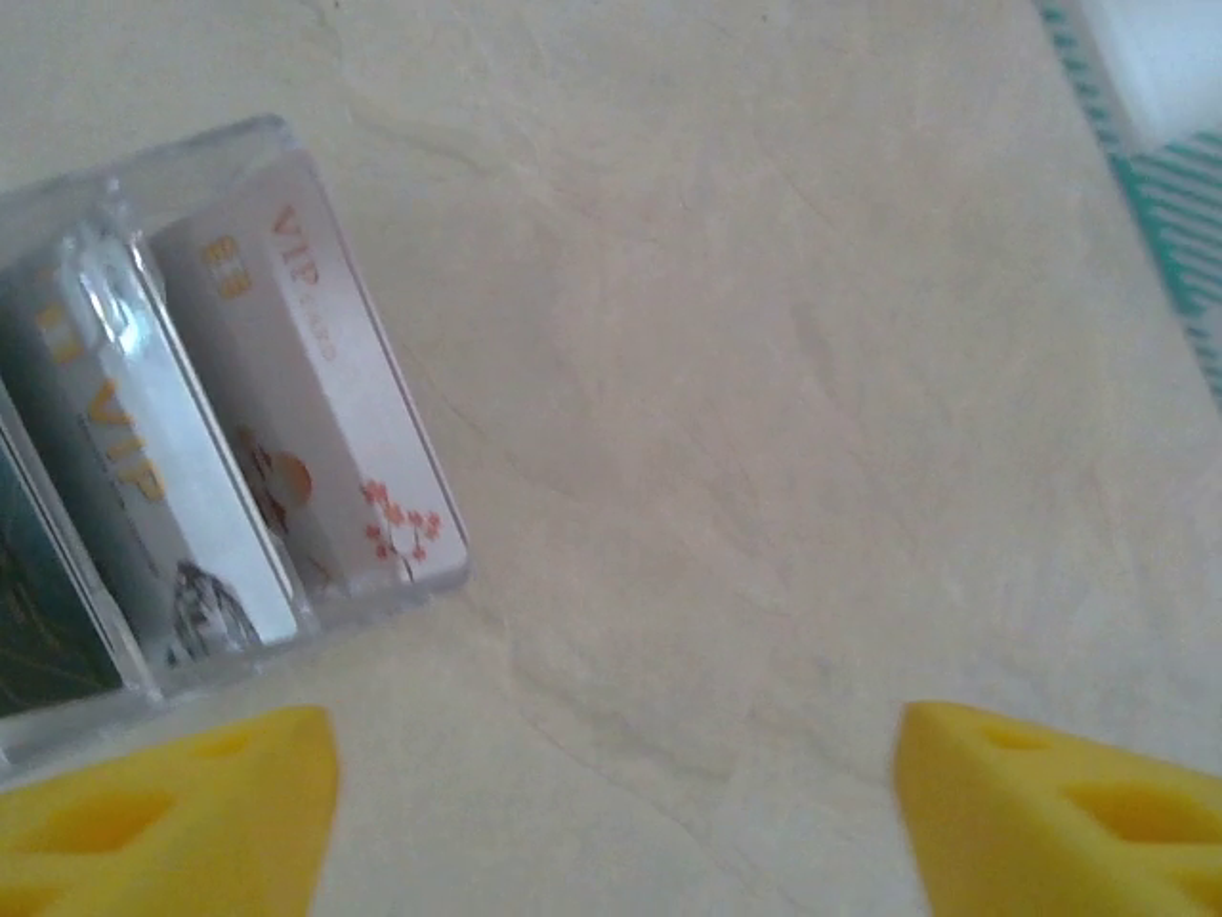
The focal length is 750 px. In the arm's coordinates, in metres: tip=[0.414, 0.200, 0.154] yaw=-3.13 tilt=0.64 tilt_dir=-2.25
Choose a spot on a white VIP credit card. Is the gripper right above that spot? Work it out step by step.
White VIP credit card: at (270, 306)
Where the gripper would land: (410, 591)
Gap right in the picture ≈ -0.037 m
Gap up in the picture ≈ 0.069 m
Picture right, in the arm's axes = (cos(yaw), sin(yaw)) = (cos(-3.13), sin(-3.13)) = (-1.000, -0.012)
Picture up, in the arm's axes = (-sin(yaw), cos(yaw)) = (0.012, -1.000)
Move = gap right × picture right + gap up × picture up = -0.037 × (-1.000, -0.012) + 0.069 × (0.012, -1.000) = (0.038, -0.069) m
New position = tip + move = (0.414, 0.200) + (0.038, -0.069) = (0.452, 0.131) m
Length of the move = √(0.038² + (-0.069)²) = 0.079 m
Lined up (within 0.02 m)? 0.079 ≥ 0.02, so no
